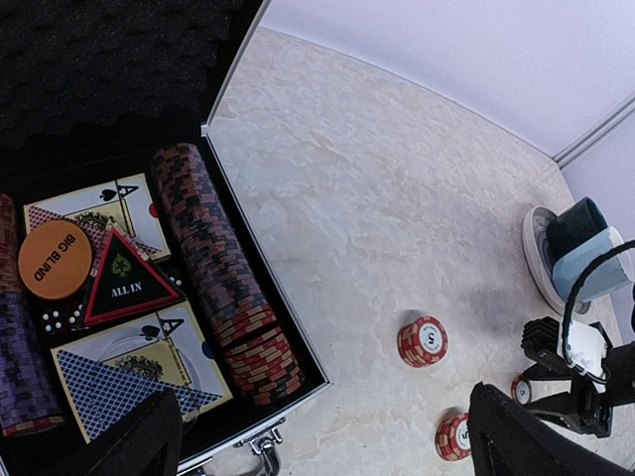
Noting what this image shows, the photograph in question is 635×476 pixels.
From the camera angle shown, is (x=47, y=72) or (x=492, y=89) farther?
(x=492, y=89)

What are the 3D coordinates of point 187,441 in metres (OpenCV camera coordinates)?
(-0.070, 0.108, 0.157)

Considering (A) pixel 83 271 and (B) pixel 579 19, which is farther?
(B) pixel 579 19

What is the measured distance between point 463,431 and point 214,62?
33.9cm

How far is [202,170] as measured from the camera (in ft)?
0.740

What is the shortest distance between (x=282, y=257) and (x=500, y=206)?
35.4cm

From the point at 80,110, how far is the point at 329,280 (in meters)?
0.222

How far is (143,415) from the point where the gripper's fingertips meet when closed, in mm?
51

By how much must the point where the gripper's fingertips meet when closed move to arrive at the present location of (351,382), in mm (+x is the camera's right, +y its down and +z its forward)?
(23, 56, 152)

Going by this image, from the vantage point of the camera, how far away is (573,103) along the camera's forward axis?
1.943 ft

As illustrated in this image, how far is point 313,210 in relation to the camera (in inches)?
12.01

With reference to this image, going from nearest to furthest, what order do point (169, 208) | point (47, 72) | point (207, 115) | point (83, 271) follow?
point (47, 72) → point (83, 271) → point (169, 208) → point (207, 115)

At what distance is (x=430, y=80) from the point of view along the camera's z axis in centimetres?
55.5

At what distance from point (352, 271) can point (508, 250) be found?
0.844ft

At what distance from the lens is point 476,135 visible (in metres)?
0.538

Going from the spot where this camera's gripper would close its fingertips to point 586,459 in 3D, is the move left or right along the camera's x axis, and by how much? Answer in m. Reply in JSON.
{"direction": "right", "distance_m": 0.054}

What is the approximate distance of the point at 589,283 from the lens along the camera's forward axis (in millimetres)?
363

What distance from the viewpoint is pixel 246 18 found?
162 millimetres

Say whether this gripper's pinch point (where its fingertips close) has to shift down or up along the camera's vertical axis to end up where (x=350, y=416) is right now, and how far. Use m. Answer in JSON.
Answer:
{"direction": "down", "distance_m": 0.078}

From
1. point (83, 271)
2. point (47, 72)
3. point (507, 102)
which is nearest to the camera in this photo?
point (47, 72)

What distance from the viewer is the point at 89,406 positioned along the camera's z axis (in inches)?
5.70

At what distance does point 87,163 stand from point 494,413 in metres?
0.248

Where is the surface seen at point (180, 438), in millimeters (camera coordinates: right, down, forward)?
(-45, 64, 94)

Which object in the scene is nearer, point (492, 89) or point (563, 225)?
point (563, 225)

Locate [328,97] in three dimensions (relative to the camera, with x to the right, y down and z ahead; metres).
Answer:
(0.012, -0.169, 0.398)

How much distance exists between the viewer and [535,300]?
0.399 meters

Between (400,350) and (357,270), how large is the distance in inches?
3.03
